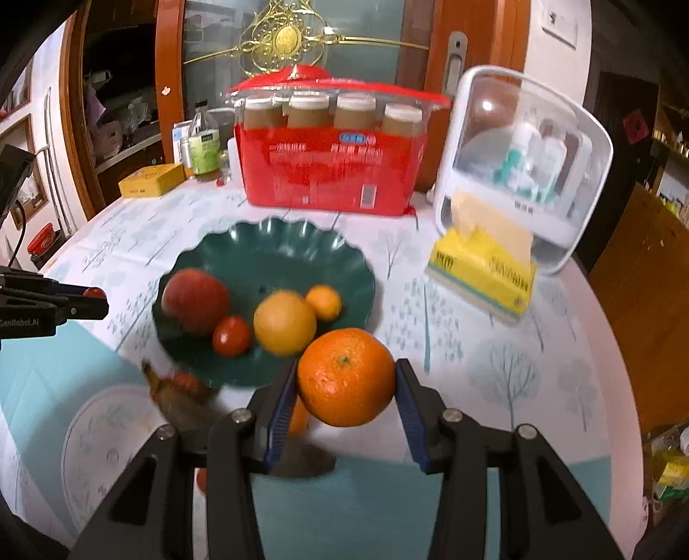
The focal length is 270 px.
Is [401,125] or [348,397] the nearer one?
[348,397]

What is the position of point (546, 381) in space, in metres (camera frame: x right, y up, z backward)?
(0.225, -0.095, -0.220)

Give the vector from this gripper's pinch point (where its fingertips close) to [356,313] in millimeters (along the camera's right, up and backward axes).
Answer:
(9, 21, -117)

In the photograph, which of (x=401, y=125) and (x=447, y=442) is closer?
(x=447, y=442)

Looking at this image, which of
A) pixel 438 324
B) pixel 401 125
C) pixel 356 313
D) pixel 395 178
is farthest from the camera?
pixel 395 178

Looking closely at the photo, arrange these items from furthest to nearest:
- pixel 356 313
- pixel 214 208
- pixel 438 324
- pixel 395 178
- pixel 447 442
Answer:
pixel 214 208 → pixel 395 178 → pixel 438 324 → pixel 356 313 → pixel 447 442

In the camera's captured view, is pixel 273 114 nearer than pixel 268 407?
No

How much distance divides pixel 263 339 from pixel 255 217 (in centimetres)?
26.1

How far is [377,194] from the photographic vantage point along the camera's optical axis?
38.5cm

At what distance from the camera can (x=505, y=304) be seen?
0.862 ft

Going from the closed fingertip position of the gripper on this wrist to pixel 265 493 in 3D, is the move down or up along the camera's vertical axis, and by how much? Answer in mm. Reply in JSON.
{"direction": "down", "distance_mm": 107}

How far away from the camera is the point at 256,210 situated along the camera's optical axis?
41.3 cm

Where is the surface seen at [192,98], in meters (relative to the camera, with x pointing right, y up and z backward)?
(-0.400, 0.518, -0.452)

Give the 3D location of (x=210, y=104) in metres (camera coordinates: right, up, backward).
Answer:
(-0.339, 0.485, -0.465)

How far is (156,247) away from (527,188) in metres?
0.56

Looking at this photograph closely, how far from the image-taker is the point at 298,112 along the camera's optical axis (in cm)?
29.2

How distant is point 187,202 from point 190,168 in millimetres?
156

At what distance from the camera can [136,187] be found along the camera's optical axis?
44.8cm

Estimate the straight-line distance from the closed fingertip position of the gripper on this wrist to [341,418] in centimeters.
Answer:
3.3

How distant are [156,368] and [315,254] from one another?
22.6cm

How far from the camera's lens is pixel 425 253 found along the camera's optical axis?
359 millimetres

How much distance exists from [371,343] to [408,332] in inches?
6.32

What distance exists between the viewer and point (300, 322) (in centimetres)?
20.5

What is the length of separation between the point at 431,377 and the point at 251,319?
0.18 m

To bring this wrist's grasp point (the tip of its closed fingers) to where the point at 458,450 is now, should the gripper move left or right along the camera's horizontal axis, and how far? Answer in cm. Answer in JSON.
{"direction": "right", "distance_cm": 3.0}

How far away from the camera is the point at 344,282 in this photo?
28.7 cm

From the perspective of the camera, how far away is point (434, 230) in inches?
16.10
